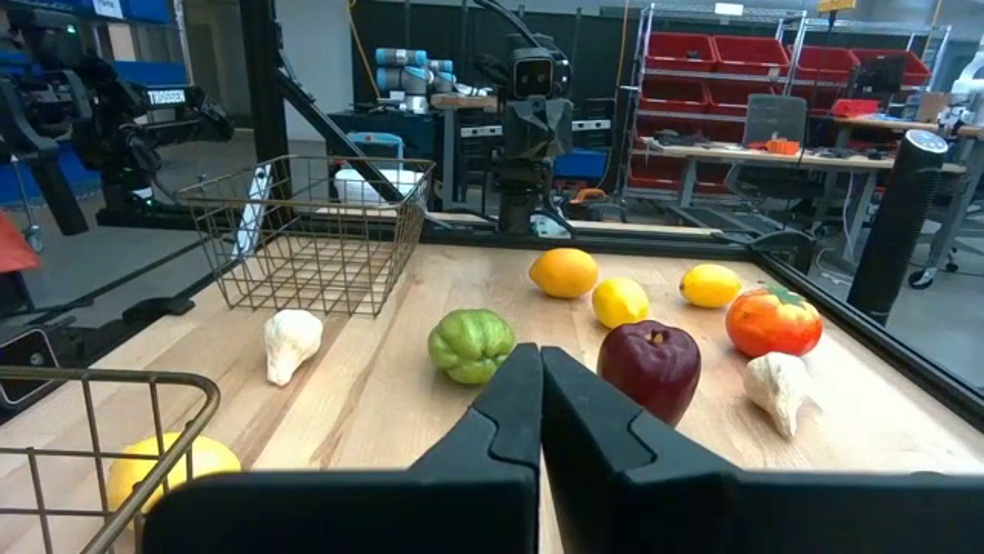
Suppose the camera were aimed squarely at the dark red apple. Which way, right or left, should it pan to center the green pepper seen at 472,339?

left

Which is horizontally closer to the image's right edge, the tomato-like orange fruit seen at 774,320 or the green pepper seen at 472,339?

the tomato-like orange fruit

